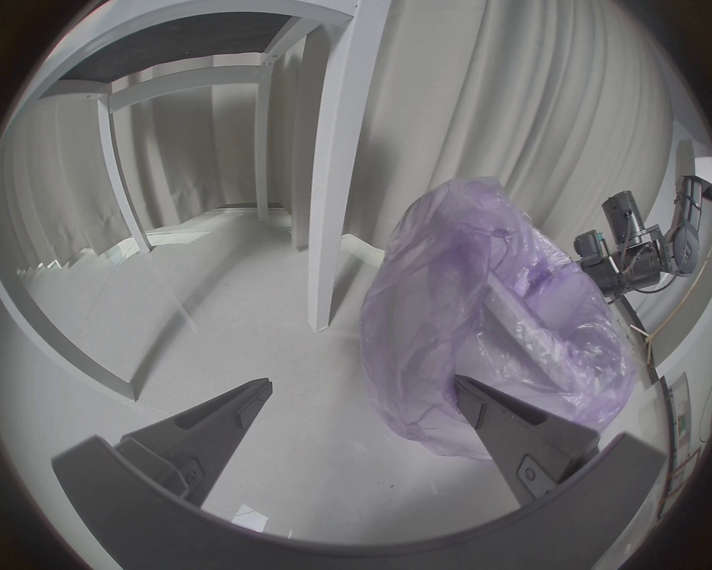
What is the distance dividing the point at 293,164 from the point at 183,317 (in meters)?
0.323

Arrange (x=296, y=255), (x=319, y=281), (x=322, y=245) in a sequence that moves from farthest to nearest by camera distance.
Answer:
1. (x=296, y=255)
2. (x=319, y=281)
3. (x=322, y=245)

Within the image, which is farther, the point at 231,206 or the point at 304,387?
the point at 231,206

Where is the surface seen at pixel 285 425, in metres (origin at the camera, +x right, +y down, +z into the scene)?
(-0.086, 0.175, 0.197)

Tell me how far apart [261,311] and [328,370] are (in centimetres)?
15.1

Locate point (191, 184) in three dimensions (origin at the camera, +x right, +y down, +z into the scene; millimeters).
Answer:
(-410, -251, 353)

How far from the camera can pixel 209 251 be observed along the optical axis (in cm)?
38.0

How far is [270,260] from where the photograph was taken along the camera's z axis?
393 mm

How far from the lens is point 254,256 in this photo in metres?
0.392

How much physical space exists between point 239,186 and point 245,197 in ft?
0.121

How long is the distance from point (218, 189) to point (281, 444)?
0.590 meters

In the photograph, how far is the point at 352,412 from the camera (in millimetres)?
223

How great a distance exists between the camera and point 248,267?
0.369 m

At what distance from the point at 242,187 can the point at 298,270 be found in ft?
1.045

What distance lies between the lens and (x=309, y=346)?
11.02 inches

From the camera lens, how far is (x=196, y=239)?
0.405 meters

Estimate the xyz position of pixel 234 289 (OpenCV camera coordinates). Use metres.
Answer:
(-0.226, 0.009, 0.324)

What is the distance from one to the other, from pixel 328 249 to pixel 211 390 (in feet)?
0.812

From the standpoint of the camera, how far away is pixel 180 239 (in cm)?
39.3

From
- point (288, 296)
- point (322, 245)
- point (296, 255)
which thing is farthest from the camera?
point (296, 255)

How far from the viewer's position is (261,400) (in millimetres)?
82

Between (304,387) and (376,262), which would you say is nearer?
(304,387)
